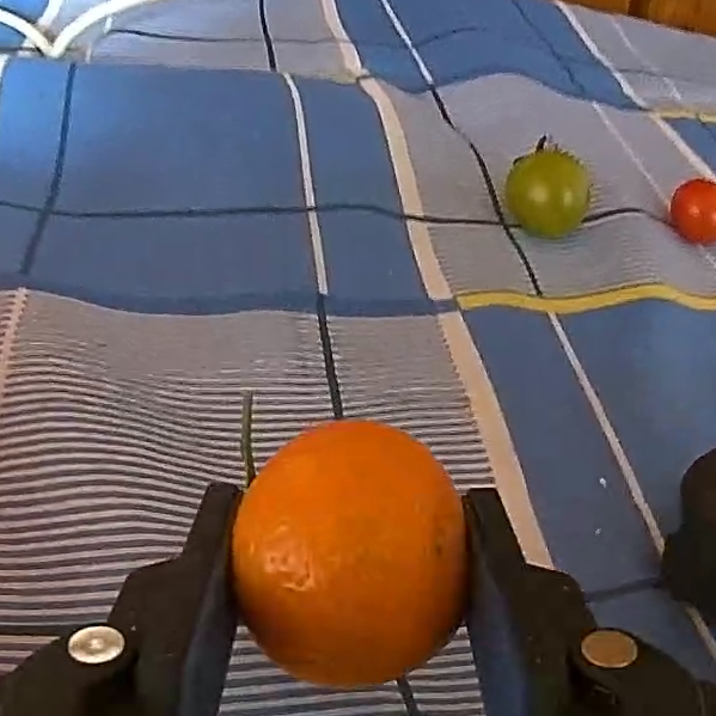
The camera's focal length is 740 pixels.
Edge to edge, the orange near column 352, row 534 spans 34 millimeters.
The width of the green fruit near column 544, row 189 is 33 millimeters.
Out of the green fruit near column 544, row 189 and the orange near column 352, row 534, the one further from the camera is the green fruit.
